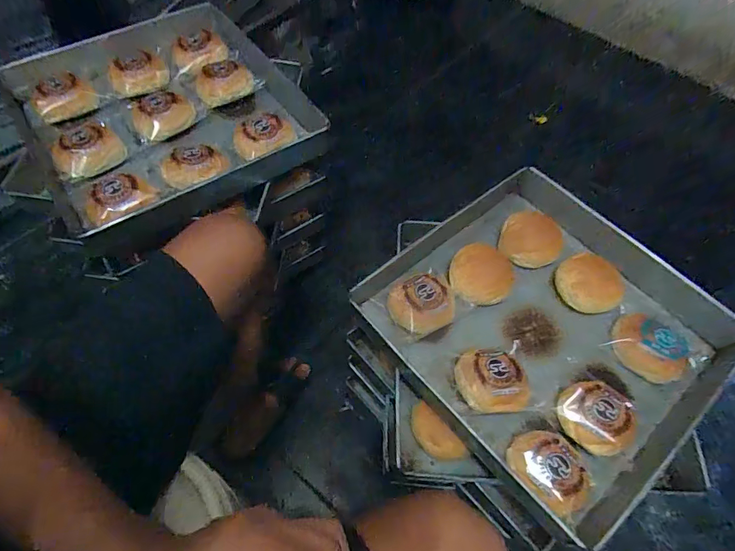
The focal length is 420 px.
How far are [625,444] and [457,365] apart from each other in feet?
0.740

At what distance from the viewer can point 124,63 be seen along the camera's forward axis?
0.728 meters

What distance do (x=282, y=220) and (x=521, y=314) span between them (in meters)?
0.474

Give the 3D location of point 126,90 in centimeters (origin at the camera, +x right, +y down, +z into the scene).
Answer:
(-42.8, -32.8, 73.6)

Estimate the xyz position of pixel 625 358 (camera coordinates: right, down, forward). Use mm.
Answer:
(365, 119, 605)

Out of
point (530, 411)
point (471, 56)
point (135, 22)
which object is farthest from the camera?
point (135, 22)

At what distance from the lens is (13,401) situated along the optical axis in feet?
1.061

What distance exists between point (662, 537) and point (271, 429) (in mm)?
826

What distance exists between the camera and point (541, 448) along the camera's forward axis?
19.99 inches

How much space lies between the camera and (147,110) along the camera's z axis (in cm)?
68.8

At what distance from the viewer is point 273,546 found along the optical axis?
235mm

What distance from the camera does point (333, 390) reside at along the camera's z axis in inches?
36.09

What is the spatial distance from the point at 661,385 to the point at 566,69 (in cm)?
49.9

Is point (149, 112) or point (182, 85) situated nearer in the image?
point (149, 112)

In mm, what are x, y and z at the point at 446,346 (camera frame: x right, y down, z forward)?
(114, 106, 612)

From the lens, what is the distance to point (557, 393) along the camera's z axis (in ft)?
1.879

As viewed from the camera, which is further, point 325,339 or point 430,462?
point 325,339

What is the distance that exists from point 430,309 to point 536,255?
0.220 metres

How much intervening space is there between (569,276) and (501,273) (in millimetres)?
119

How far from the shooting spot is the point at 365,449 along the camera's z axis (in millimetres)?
895

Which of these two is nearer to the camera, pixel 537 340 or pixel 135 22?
pixel 537 340

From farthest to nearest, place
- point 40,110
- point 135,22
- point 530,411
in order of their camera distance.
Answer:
point 135,22, point 40,110, point 530,411

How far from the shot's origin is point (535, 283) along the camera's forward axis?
683mm
